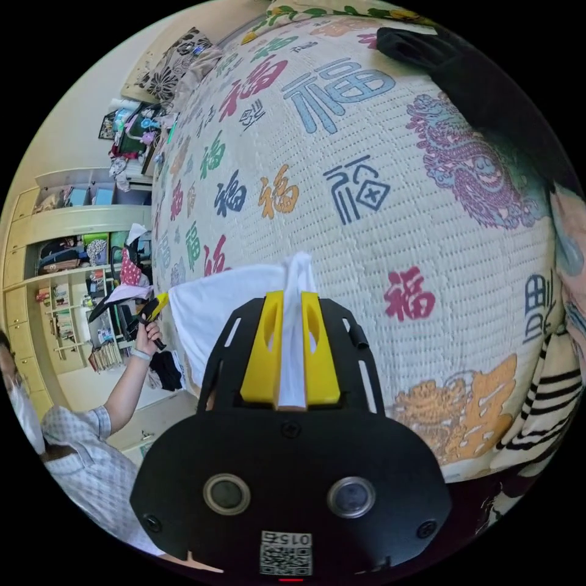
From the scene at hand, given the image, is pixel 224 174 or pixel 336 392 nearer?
pixel 336 392

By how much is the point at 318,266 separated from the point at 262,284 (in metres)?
0.080

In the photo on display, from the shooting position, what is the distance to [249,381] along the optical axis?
0.063 metres

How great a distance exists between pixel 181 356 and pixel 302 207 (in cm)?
70.1

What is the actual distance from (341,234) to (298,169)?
9.9cm

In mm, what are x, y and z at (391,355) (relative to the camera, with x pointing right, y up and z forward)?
(99, -58, 148)

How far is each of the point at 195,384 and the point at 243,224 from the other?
22.77 inches

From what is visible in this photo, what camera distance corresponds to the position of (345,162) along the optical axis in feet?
0.461

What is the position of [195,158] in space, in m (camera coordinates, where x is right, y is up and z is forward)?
(-0.258, 0.369, 0.326)

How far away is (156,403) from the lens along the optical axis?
1.916 metres

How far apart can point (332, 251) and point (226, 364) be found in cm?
14.5

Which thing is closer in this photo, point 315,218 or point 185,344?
point 315,218

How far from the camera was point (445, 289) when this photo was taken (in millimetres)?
111

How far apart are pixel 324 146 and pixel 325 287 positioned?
162 mm

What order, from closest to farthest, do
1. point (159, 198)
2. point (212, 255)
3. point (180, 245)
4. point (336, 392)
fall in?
point (336, 392), point (212, 255), point (180, 245), point (159, 198)

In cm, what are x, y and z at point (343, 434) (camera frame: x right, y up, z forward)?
(1.6, -4.3, 4.2)

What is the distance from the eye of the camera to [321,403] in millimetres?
57

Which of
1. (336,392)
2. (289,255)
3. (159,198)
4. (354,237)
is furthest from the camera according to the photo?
(159,198)

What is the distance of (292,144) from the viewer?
0.168 metres

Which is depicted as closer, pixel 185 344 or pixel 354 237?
pixel 354 237

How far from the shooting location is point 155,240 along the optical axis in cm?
63.3

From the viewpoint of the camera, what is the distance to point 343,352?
0.074 m

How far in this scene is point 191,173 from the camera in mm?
340
